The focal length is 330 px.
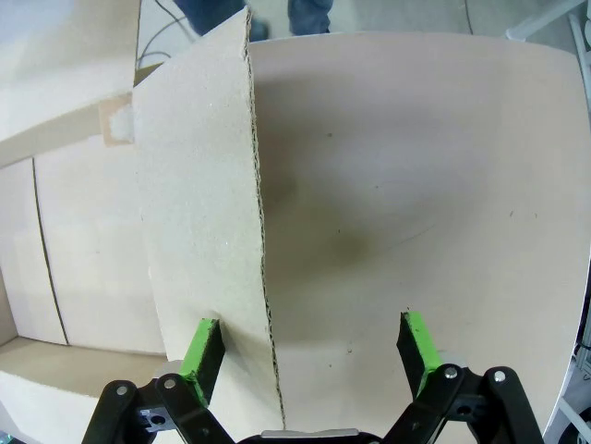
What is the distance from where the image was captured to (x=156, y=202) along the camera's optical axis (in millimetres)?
158

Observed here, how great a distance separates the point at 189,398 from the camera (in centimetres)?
8.8

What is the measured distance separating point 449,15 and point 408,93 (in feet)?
3.216

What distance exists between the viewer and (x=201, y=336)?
0.421ft

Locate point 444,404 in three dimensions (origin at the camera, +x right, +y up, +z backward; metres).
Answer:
(0.043, -0.050, -0.081)

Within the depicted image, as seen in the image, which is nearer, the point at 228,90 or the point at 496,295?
the point at 228,90

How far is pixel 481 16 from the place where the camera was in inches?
35.28

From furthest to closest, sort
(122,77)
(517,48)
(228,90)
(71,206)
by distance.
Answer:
(71,206) → (517,48) → (122,77) → (228,90)

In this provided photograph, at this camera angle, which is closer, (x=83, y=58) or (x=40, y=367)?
(x=83, y=58)

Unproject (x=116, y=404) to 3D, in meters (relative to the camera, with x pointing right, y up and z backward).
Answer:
(-0.055, -0.053, -0.082)

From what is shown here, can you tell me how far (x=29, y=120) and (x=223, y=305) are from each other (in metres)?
0.238

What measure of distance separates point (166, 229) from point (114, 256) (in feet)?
0.680

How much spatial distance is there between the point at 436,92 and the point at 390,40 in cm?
6.3

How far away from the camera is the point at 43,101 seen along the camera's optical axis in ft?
0.665

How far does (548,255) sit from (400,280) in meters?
0.169

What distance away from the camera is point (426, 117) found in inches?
10.73

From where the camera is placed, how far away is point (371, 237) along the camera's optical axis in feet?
0.965

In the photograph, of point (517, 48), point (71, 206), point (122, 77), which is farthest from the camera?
point (71, 206)

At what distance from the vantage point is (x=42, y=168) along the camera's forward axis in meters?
0.311

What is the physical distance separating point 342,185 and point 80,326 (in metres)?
0.343

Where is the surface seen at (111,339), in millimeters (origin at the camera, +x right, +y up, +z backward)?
(-215, -127, -334)

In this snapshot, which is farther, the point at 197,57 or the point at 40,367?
the point at 40,367

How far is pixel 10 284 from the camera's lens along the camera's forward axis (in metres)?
0.343
